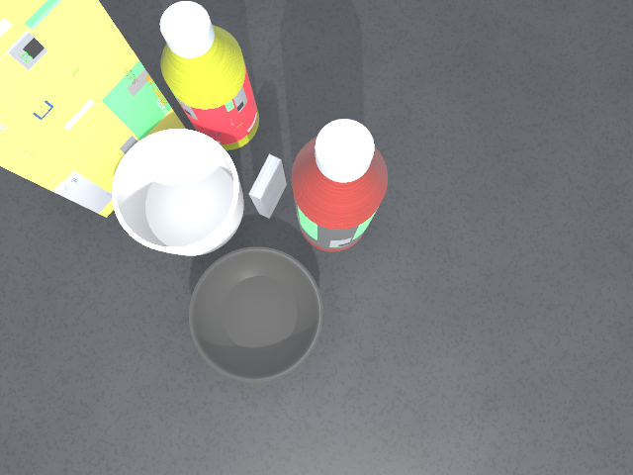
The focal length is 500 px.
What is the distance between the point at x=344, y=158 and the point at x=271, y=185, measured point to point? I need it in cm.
13.0 centimetres

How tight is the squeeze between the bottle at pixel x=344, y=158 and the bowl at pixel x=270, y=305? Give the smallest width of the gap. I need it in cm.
2.0 centimetres

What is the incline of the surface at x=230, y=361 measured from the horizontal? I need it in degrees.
48°

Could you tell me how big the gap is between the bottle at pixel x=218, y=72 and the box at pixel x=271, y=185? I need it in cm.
4.3 centimetres

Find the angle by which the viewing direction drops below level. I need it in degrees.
81°

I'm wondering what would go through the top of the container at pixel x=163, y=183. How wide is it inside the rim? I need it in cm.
8.8 centimetres

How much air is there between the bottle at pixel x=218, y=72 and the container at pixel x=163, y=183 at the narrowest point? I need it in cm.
0.7 centimetres

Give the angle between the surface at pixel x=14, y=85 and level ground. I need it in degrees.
90°

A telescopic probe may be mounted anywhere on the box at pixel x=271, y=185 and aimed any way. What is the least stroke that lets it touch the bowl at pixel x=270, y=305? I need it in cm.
2.9 centimetres

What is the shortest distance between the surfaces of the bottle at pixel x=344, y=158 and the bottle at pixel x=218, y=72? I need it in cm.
7.0 centimetres

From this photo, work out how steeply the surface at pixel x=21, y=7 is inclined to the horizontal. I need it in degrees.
0°

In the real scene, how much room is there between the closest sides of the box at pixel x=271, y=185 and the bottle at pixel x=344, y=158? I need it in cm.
1.9 centimetres

